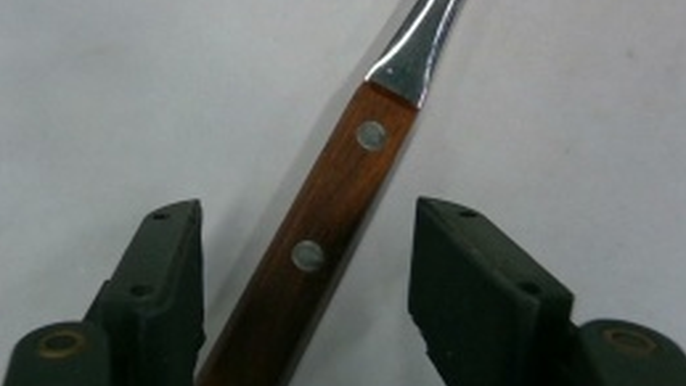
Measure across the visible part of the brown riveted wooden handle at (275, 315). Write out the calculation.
Real size: about 1.5 cm
Edges: (243, 297), (310, 334)
Apparent size = sqrt((310 - 243)^2 + (334 - 297)^2) = 77 px
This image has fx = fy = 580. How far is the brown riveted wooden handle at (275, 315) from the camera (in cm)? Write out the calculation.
Distance from the camera = focal length * real size / apparent size = 580 * 1.5 / 77 = 11.3 cm
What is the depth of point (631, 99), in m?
0.123
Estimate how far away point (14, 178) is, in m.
0.121
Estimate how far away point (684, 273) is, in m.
0.120
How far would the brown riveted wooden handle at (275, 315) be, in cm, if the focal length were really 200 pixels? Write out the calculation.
Distance from the camera = focal length * real size / apparent size = 200 * 1.5 / 77 = 3.9 cm
